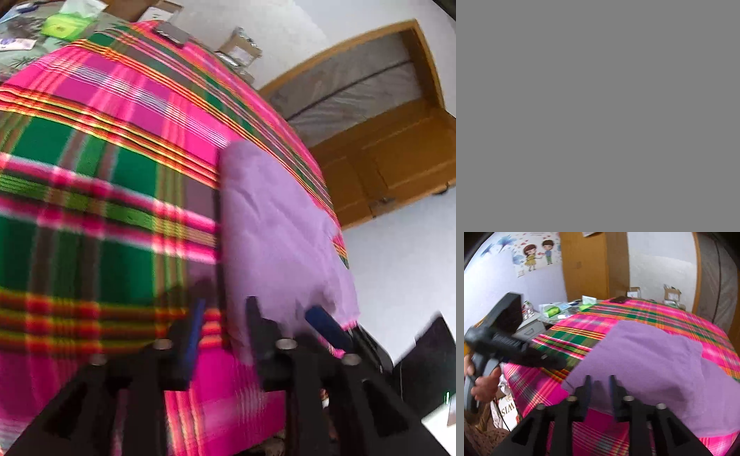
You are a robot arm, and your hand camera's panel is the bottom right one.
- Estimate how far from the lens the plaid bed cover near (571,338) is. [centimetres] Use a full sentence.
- Along the camera's viewing axis, the plaid bed cover near (571,338) is 27.7 cm out.
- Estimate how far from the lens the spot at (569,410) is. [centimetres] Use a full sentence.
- Along the camera's viewing axis, the spot at (569,410) is 6.7 cm out.
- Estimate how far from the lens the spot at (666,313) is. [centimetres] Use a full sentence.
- Along the camera's viewing axis, the spot at (666,313) is 39.2 cm out.
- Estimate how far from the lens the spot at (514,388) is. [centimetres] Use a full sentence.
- Along the camera's viewing axis, the spot at (514,388) is 15.8 cm out.
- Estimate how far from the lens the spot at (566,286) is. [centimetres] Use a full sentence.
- Along the camera's viewing axis, the spot at (566,286) is 135.2 cm out.
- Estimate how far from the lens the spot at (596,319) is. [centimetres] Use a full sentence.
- Along the camera's viewing axis, the spot at (596,319) is 36.0 cm out.
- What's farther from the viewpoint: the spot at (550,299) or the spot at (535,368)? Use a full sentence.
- Ranking the spot at (550,299) and the spot at (535,368) by depth, the farther comes out as the spot at (550,299).
